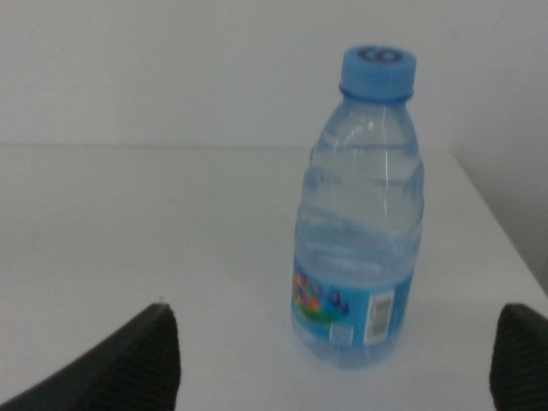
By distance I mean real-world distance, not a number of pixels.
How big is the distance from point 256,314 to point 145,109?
24.8cm

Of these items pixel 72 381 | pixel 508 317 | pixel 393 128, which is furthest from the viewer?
pixel 393 128

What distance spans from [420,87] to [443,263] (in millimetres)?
186

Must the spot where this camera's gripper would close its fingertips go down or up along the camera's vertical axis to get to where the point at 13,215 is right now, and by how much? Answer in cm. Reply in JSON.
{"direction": "up", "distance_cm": 2.5}

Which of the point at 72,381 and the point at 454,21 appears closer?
the point at 72,381

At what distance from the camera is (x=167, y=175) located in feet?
1.534

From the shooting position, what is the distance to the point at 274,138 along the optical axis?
501 mm

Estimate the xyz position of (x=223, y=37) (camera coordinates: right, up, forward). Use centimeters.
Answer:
(-4.3, 14.4, 44.6)

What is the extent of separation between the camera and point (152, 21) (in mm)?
437

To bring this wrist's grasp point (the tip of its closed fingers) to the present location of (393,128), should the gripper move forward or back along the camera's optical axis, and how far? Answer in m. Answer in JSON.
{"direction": "forward", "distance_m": 0.105}

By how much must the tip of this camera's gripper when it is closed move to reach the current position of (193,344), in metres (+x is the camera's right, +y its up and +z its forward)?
(-0.060, -0.047, 0.180)

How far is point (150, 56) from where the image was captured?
1.487ft

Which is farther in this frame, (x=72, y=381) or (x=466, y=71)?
(x=466, y=71)

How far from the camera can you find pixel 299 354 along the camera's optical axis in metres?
0.294

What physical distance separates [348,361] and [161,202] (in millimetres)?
219

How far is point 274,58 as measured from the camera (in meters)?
0.457

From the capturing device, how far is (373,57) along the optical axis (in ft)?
0.683

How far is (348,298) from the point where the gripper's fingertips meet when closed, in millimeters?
137

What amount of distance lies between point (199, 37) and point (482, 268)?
296mm

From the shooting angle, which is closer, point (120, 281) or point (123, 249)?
point (120, 281)

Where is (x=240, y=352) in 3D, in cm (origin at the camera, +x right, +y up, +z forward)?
(-1.9, -8.3, 29.4)

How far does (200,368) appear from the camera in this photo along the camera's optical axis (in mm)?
284

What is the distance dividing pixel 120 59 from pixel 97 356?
405 mm

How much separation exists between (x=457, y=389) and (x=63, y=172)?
14.27 inches

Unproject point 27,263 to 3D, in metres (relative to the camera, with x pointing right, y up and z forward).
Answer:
(-0.165, -0.039, 0.357)

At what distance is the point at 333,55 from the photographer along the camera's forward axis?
1.498ft

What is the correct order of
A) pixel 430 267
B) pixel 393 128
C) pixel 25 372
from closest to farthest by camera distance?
pixel 393 128 → pixel 25 372 → pixel 430 267
